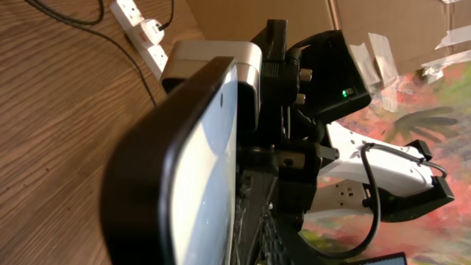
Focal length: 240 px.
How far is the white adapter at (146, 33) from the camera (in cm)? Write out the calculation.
Real size ≈ 6.5 cm
Opposite edges: (132, 43), (158, 26)
Apparent size = sqrt((158 - 132)^2 + (43 - 26)^2) = 31 px
Distance = focal length * real size / apparent size = 240 * 6.5 / 31 = 50.3 cm
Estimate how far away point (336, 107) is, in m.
0.20
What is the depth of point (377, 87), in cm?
87.8
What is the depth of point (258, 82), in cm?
10.5
